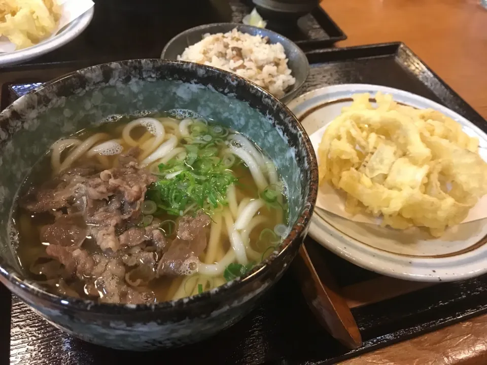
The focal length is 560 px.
> how far is it the spot at pixel (466, 295) to the small dark bowl of rice located at (245, 55)
Roughly 25.8 cm.
> Depth check: which is nearer the camera, the spot at pixel (78, 278) or the small dark bowl of rice located at (245, 55)?
The spot at pixel (78, 278).
> Report the depth value at the spot at pixel (466, 295).
Roughly 33.0 cm.
> What's the camera depth reading for the spot at pixel (452, 264)?
Roughly 32.5 cm.
> What depth does the camera see the spot at pixel (460, 255) at?
Roughly 33.2 cm.
